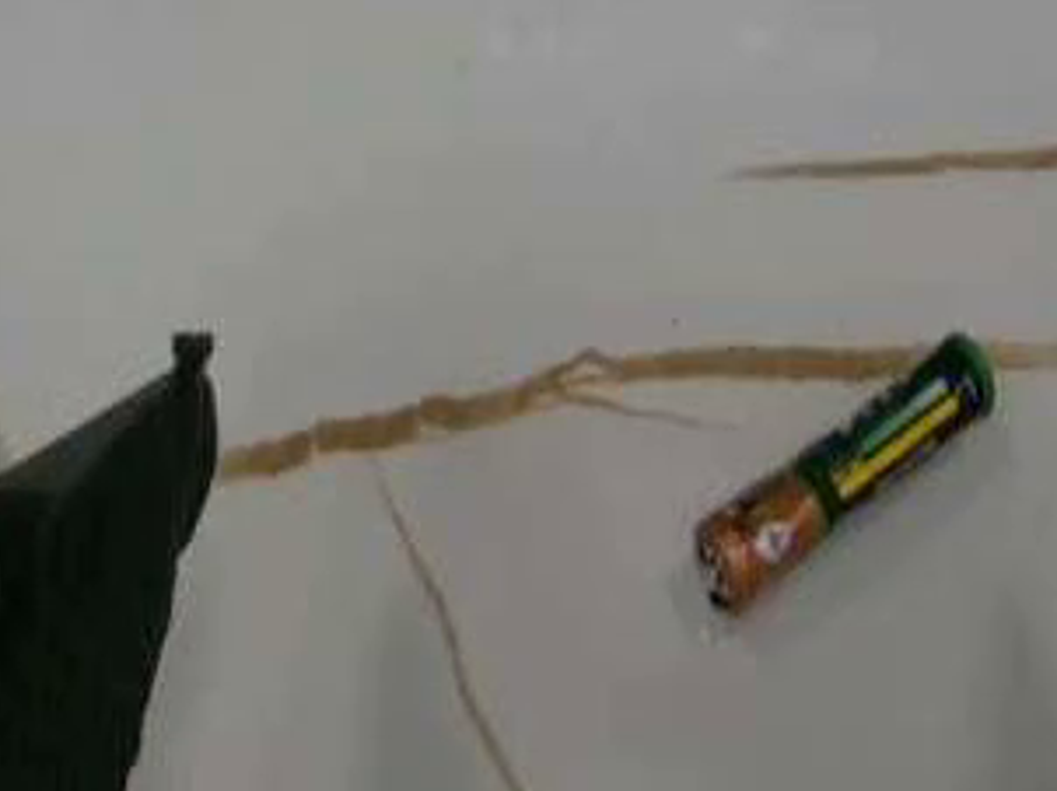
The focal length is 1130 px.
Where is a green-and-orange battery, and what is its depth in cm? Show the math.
Position in the image: (838, 474)
Endpoints: (708, 576), (987, 353)
Size in the image = √((987 - 708)² + (576 - 353)²) = 357 px
True size ≈ 4.4 cm
Depth = focal length · true size / size in the image = 1130 · 4.4 / 357 = 13.9 cm
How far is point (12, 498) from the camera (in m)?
0.088
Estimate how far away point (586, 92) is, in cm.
18.1
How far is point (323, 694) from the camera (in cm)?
13.4
